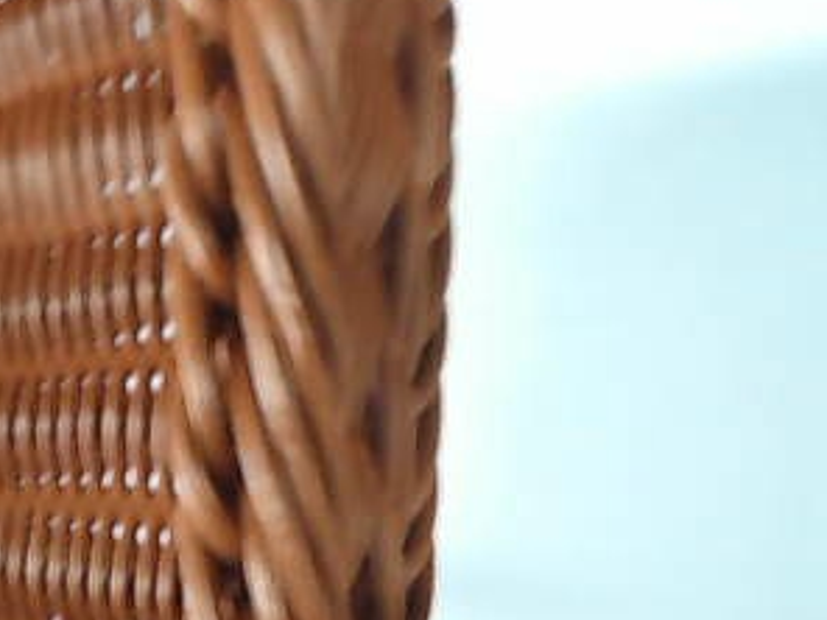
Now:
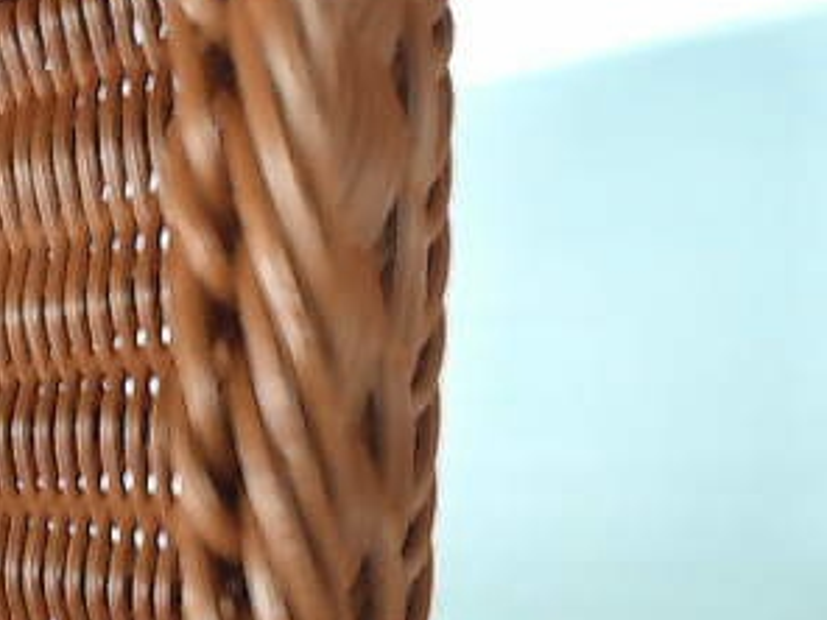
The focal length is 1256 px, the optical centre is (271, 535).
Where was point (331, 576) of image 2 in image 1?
moved
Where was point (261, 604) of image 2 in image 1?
moved
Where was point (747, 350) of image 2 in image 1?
out of view
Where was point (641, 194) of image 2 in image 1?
out of view
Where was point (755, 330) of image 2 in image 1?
out of view
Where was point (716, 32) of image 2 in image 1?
out of view
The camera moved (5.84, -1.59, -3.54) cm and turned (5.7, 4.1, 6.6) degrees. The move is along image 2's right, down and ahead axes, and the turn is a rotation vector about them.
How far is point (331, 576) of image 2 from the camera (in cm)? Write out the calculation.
In image 1: it moved, so can't triangulate
Depth ≈ 10.8 cm
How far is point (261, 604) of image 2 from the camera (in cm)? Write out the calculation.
In image 1: it moved, so can't triangulate
Depth ≈ 10.7 cm
